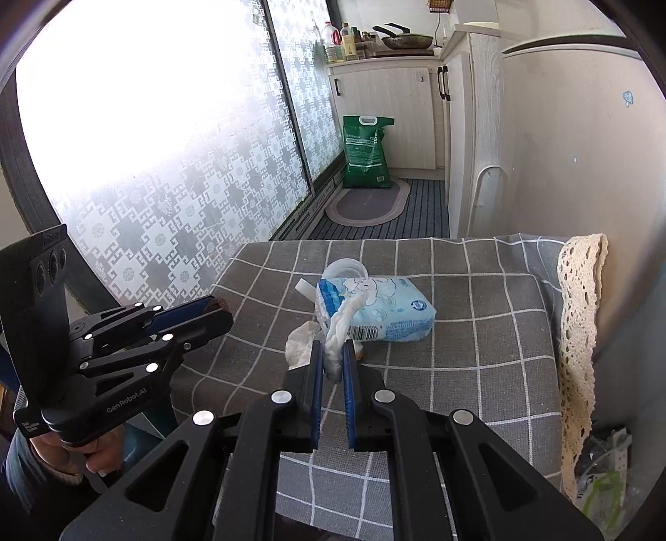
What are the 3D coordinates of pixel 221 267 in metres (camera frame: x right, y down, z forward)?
(-0.314, -0.037, 0.679)

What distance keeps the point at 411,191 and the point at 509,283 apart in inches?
47.37

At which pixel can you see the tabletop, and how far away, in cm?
(478,316), 17.2 cm

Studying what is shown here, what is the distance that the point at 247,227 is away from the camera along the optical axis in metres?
0.759

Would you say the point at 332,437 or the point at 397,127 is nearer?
the point at 332,437

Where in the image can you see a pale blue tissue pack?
[375,312]

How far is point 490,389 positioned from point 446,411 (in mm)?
33

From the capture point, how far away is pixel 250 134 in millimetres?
687

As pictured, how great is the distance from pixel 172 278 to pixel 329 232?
0.705 metres

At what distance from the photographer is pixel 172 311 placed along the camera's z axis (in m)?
0.156

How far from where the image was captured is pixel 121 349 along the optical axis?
143 mm

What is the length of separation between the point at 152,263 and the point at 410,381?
1.811 ft

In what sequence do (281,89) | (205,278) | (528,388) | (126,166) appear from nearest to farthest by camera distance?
(528,388), (126,166), (205,278), (281,89)

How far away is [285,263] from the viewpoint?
252mm

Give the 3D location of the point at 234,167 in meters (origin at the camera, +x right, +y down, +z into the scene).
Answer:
(-0.286, -0.332, 0.660)

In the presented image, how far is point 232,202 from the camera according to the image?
2.226 ft

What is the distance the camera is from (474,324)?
16.9 centimetres

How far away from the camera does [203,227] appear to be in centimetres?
59.5

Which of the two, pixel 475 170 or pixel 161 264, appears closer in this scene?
pixel 475 170
